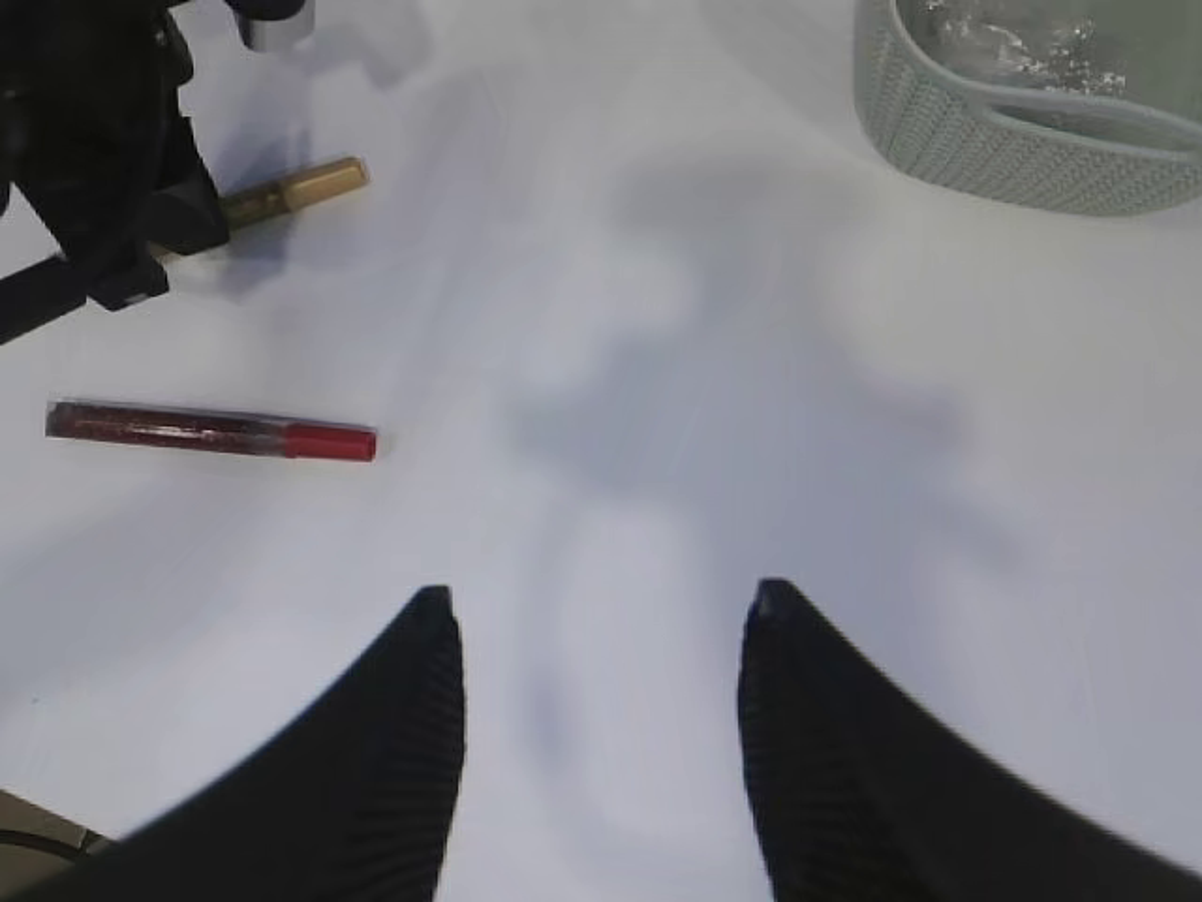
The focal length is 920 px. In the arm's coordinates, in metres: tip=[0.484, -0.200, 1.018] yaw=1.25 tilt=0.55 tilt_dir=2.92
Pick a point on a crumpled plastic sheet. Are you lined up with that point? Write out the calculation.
Crumpled plastic sheet: pixel (1026, 49)
Spot straight below the gripper: (620, 555)
Offset right in the image ≈ 0.158 m
Offset up in the image ≈ 0.193 m
Image right, in the arm's axes = (cos(yaw), sin(yaw)) = (cos(1.25), sin(1.25)) = (0.315, 0.949)
Image up, in the arm's axes = (-sin(yaw), cos(yaw)) = (-0.949, 0.315)
Move = offset right × image right + offset up × image up = 0.158 × (0.315, 0.949) + 0.193 × (-0.949, 0.315) = (-0.133, 0.211) m
Target = tip + move = (0.484, -0.200) + (-0.133, 0.211) = (0.351, 0.011) m
Length of the move = √((-0.133)² + 0.211²) = 0.249 m
Lined up (within 0.02 m)? 0.249 ≥ 0.02, so no
